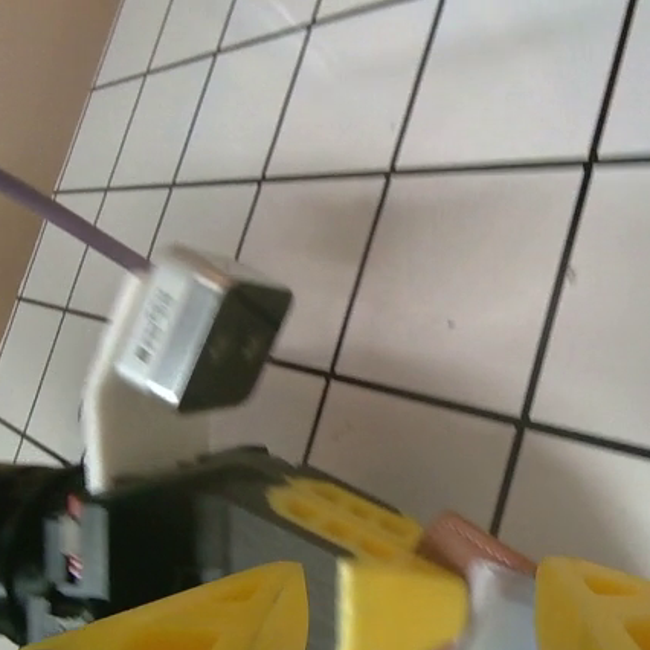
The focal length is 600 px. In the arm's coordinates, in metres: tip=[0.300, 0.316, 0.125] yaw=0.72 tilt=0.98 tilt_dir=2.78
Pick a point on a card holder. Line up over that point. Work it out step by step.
Card holder: pixel (456, 545)
Going straight down, the gripper lands at: (640, 588)
Error right in the picture ≈ -0.034 m
Error up in the picture ≈ 0.011 m
Picture right, in the arm's axes = (cos(yaw), sin(yaw)) = (cos(0.72), sin(0.72)) = (0.752, 0.659)
Picture up, in the arm's axes = (-sin(yaw), cos(yaw)) = (-0.659, 0.752)
Move = error right · picture right + error up · picture up = -0.034 · (0.752, 0.659) + 0.011 · (-0.659, 0.752) = (-0.033, -0.014) m
New position = tip + move = (0.300, 0.316) + (-0.033, -0.014) = (0.267, 0.302) m
Distance to move = √((-0.033)² + (-0.014)²) = 0.036 m
Already lined up (within 0.02 m)? 0.036 ≥ 0.02, so no
